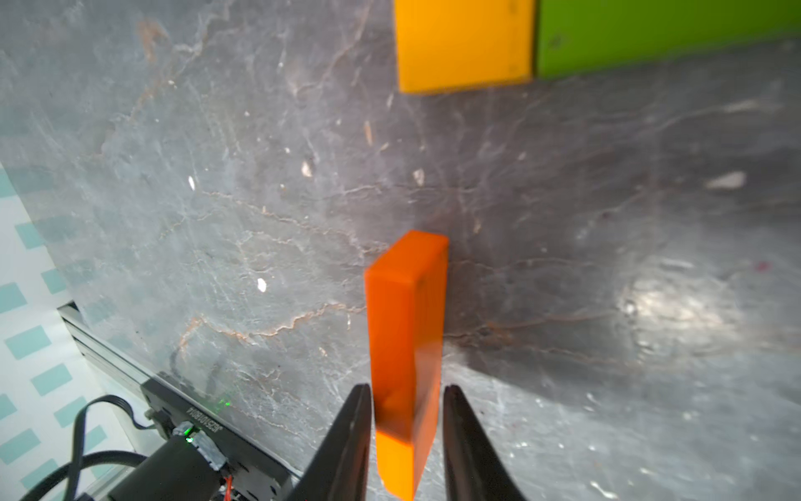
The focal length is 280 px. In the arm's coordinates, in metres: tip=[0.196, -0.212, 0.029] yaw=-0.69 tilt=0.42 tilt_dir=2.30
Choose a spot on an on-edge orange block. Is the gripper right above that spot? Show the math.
On-edge orange block: pixel (404, 312)
Where the gripper would land: (404, 401)
Offset right in the image ≈ 0.003 m
Offset up in the image ≈ 0.040 m
Image right, in the arm's axes = (cos(yaw), sin(yaw)) = (cos(-0.69), sin(-0.69)) = (0.771, -0.637)
Image up, in the arm's axes = (-sin(yaw), cos(yaw)) = (0.637, 0.771)
Move = offset right × image right + offset up × image up = 0.003 × (0.771, -0.637) + 0.040 × (0.637, 0.771) = (0.028, 0.029) m
Target = tip + move = (0.196, -0.212) + (0.028, 0.029) = (0.224, -0.183) m
Distance to move = √(0.028² + 0.029²) = 0.040 m
Lined up (within 0.02 m)? 0.040 ≥ 0.02, so no
